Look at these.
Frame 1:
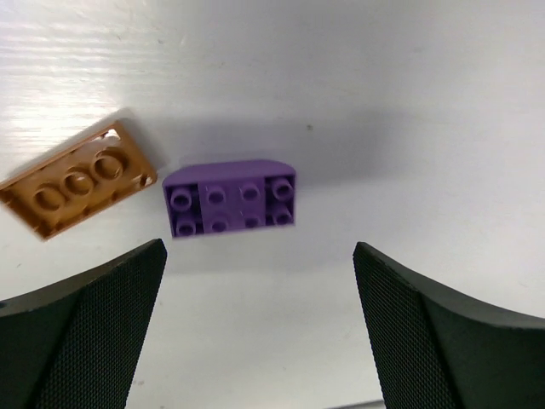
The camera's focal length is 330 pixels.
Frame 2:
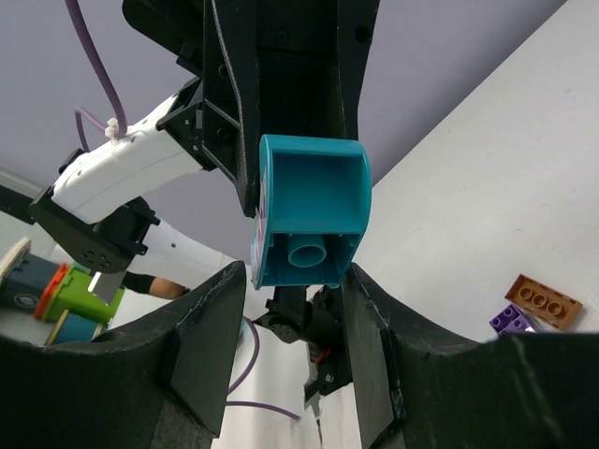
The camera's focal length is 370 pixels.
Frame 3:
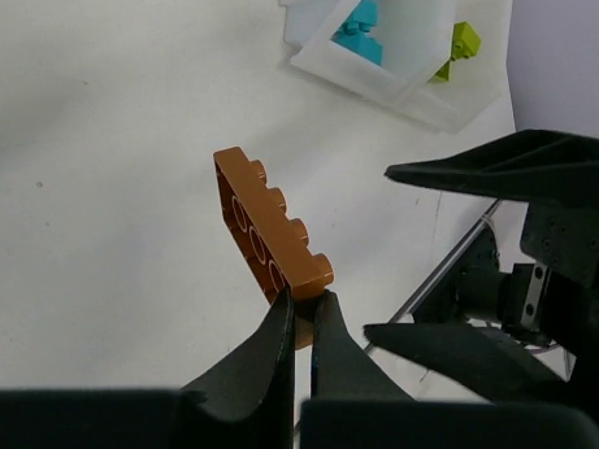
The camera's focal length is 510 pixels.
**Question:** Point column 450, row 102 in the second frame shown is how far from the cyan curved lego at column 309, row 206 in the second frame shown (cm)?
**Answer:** ~65.1 centimetres

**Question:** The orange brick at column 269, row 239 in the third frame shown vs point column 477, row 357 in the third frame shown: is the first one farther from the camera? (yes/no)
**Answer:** no

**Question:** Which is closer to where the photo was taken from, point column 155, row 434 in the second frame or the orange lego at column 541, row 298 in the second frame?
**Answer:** point column 155, row 434 in the second frame

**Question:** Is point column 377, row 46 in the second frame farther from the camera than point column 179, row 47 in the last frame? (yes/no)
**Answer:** yes

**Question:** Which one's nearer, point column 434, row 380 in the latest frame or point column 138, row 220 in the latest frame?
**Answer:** point column 138, row 220 in the latest frame

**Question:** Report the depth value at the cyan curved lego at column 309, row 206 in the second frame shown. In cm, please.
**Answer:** ~11.1 centimetres

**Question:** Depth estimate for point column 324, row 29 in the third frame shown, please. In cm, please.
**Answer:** ~36.4 centimetres

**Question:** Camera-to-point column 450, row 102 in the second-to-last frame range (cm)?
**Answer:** ~66.8 centimetres

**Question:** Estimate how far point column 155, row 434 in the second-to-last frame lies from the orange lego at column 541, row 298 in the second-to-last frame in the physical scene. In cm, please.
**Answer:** ~39.0 centimetres

